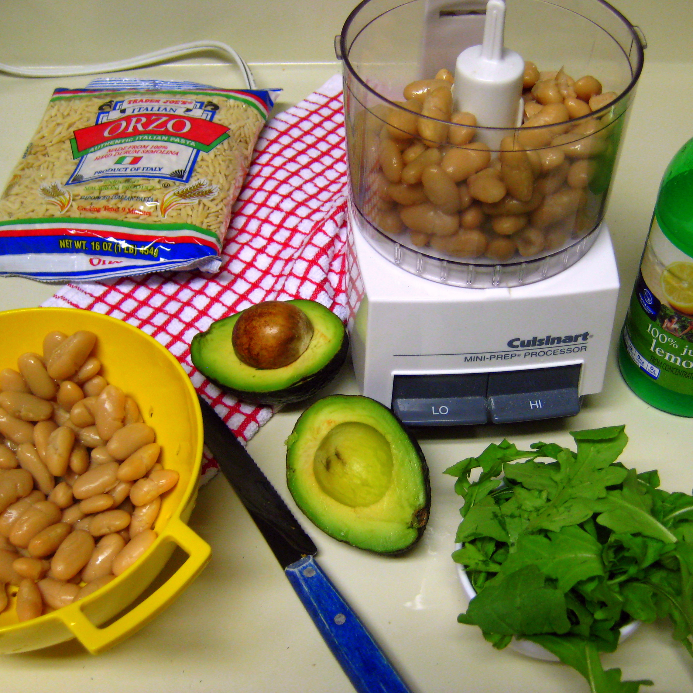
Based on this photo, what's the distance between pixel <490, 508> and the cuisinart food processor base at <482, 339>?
About 4 inches.
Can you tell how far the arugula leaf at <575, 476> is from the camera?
Close to 25 inches.
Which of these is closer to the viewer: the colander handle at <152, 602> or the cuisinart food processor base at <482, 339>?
That would be the colander handle.
